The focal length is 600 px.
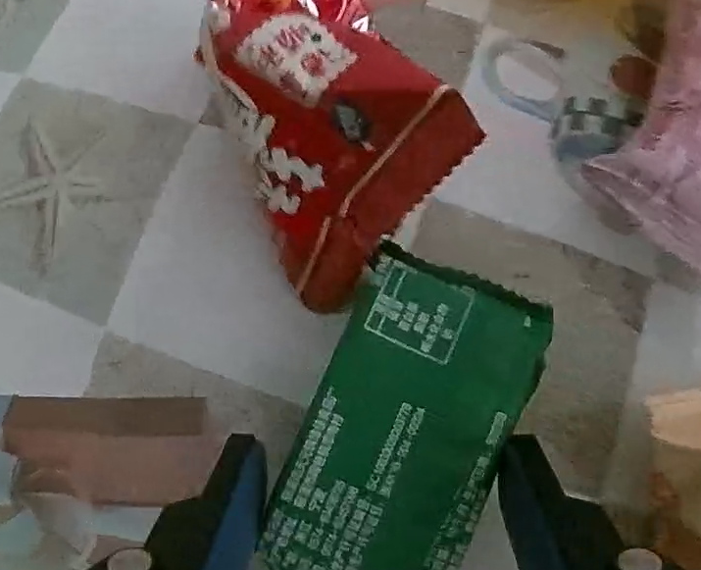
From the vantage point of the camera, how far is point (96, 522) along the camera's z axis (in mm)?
130

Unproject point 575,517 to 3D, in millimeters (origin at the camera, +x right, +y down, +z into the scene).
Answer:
(33, 35, 81)

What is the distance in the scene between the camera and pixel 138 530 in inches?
5.12

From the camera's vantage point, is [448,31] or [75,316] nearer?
[75,316]

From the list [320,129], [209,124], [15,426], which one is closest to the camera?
[320,129]

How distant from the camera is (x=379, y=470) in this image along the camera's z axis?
106 millimetres

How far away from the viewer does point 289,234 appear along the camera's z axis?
13.2cm

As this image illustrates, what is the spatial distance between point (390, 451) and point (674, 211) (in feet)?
0.273

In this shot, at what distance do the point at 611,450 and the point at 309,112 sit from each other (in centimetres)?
10.7

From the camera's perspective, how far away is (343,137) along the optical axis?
0.336 ft

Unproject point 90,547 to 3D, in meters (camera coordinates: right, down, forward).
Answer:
(-0.064, 0.064, 0.128)

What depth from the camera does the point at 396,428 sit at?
108 mm

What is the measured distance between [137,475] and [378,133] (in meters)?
0.097

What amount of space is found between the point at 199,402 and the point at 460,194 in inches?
3.28

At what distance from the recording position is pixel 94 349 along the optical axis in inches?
5.57

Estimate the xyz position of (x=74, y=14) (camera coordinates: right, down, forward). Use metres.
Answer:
(-0.090, -0.088, 0.167)

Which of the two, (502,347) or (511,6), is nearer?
(502,347)

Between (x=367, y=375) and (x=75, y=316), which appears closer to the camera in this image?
(x=367, y=375)

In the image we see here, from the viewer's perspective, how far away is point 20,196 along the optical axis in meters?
0.151

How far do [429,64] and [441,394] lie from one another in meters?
0.099

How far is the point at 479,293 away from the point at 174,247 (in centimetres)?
7.8

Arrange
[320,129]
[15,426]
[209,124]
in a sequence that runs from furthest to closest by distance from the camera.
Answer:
1. [209,124]
2. [15,426]
3. [320,129]

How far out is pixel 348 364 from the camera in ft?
0.373
